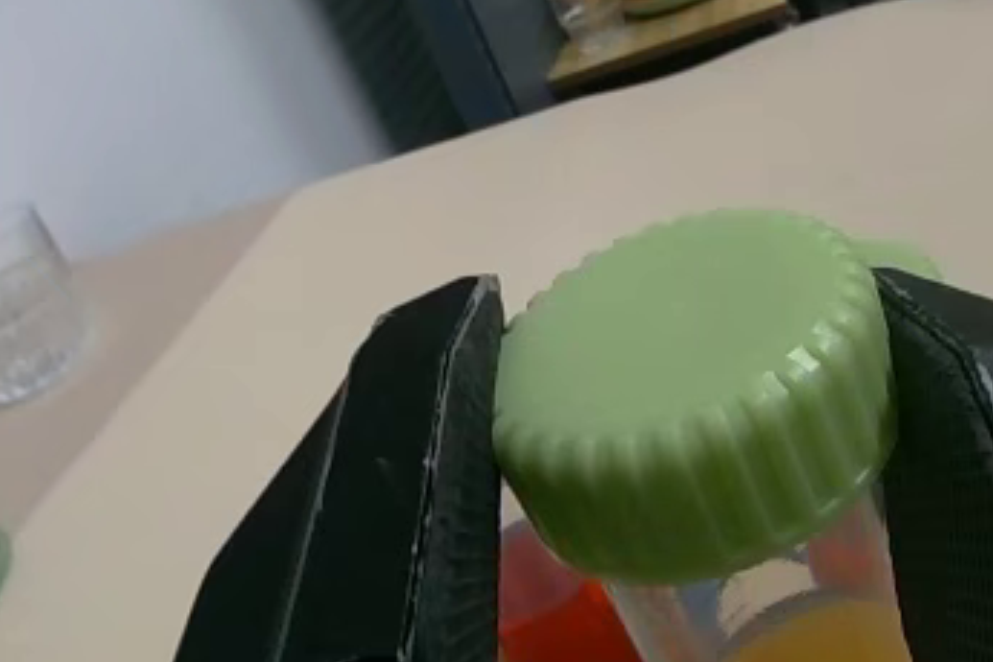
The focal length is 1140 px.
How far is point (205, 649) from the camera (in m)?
0.062
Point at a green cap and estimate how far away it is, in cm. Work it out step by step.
Location: (697, 381)
Edge pixels: (496, 449), (887, 351)
Apparent span = sqrt((887 - 496)^2 + (449 - 351)^2) = 403 px
Real span: about 2.9 cm
Depth = focal length * real span / apparent span = 1140 * 2.9 / 403 = 8.2 cm
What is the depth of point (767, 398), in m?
0.075
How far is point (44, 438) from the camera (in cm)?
53.1
